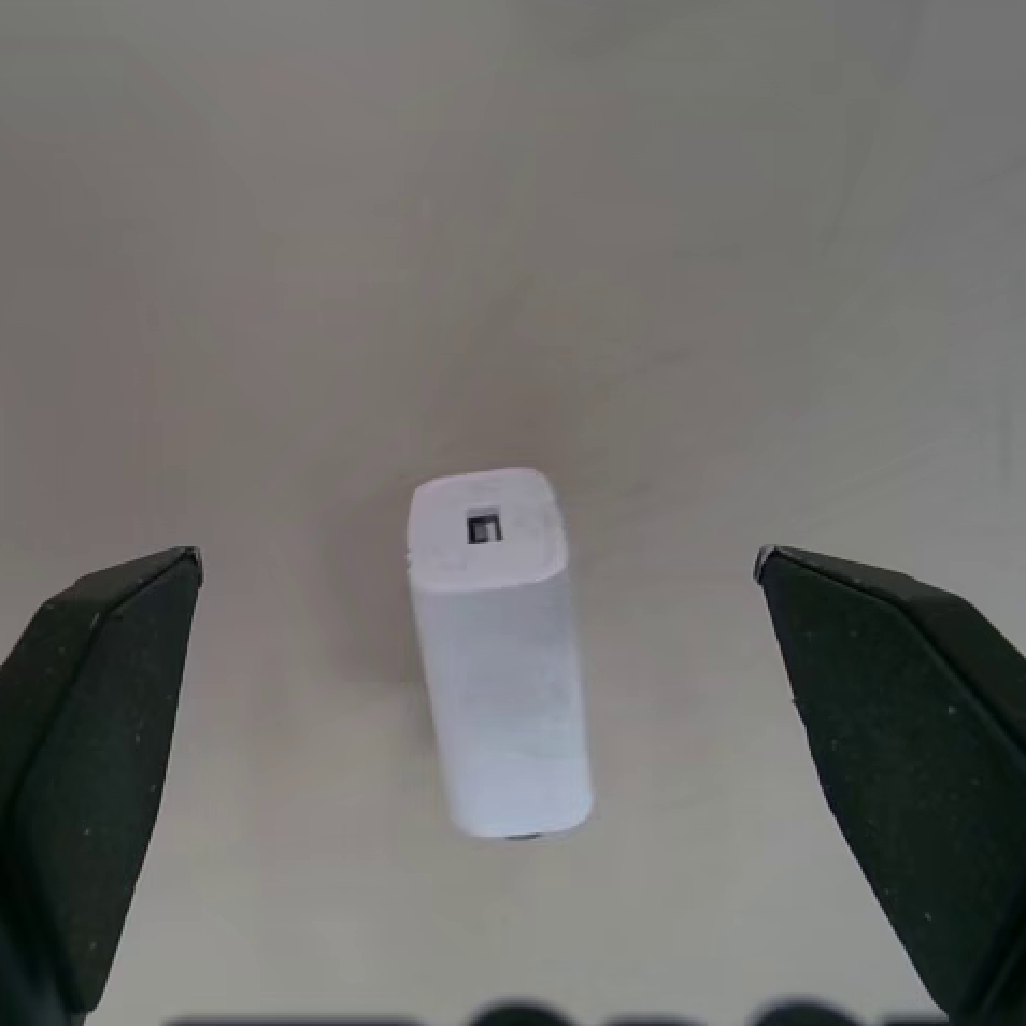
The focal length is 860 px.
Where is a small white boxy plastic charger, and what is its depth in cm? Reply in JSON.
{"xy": [500, 650], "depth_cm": 10.7}
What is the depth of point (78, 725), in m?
0.067
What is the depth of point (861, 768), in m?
0.082
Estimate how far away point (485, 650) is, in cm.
10.7
